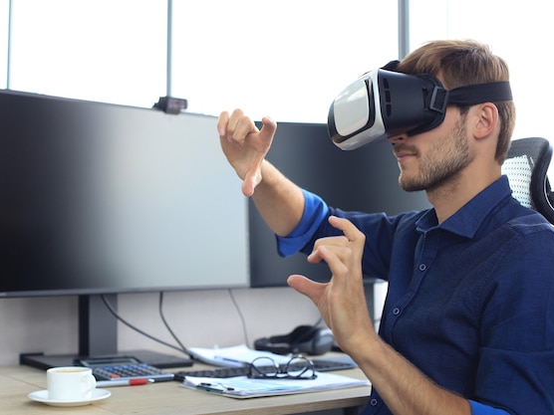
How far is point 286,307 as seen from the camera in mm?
2060

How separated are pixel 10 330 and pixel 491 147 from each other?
109cm

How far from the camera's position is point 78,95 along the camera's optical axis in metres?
4.19

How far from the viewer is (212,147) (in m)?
1.85

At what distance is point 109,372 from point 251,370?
0.28 m

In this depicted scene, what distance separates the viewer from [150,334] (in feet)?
6.12

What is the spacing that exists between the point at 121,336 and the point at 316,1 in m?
3.12

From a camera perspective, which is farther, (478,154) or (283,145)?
(283,145)

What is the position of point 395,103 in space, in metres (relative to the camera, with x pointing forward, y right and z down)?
(1.22, 0.19, -0.17)

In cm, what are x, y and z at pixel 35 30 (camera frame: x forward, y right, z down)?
(430, -136, -100)

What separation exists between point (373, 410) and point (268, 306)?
2.58 ft

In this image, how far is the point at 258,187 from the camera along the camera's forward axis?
1538 millimetres

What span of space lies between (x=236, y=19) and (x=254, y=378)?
343 cm

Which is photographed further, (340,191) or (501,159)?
(340,191)

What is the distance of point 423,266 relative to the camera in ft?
4.23

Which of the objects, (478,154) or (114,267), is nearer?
(478,154)

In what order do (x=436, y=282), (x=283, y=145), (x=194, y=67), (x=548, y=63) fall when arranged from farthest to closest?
(x=194, y=67) > (x=548, y=63) > (x=283, y=145) > (x=436, y=282)

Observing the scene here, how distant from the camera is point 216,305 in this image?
196 centimetres

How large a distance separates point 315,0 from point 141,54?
1079 millimetres

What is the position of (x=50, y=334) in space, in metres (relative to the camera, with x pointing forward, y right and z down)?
(1.73, -0.52, 0.29)

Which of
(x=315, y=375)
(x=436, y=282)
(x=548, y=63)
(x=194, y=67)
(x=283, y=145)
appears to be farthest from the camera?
(x=194, y=67)

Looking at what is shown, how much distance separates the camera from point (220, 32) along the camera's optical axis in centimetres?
458

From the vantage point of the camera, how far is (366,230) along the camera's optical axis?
61.3 inches
